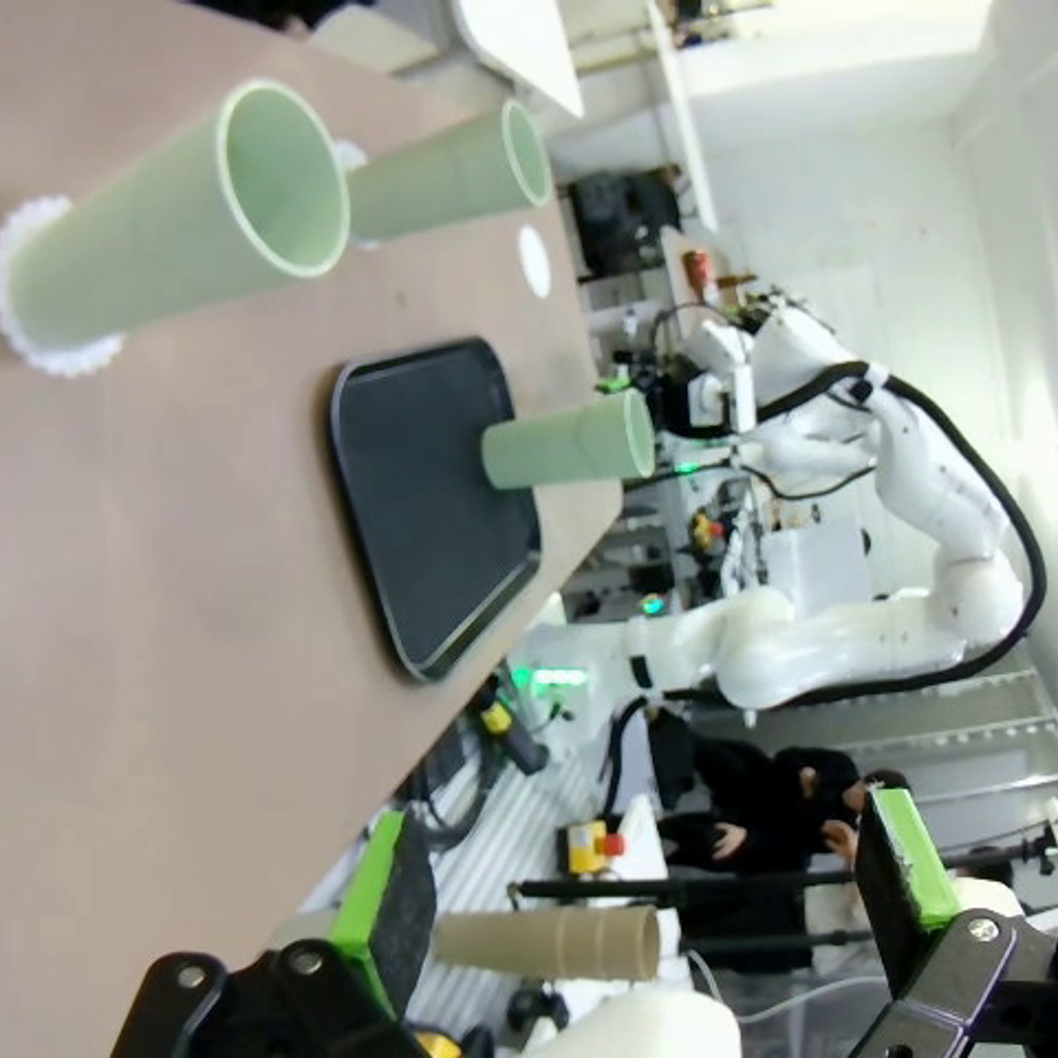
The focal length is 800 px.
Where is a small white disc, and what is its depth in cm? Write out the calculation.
Pixel: (532, 256)
Edge pixels: (523, 225), (547, 297)
Size in pixels = √((547 − 523)² + (297 − 225)²) = 76 px
Physical size ≈ 10.3 cm
Depth = focal length × physical size / size in pixels = 800 × 10.3 / 76 = 108.4 cm
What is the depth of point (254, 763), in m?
0.441
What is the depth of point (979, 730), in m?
4.285
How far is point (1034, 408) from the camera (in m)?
4.352
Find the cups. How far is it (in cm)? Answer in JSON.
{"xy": [170, 232], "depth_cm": 26.4}
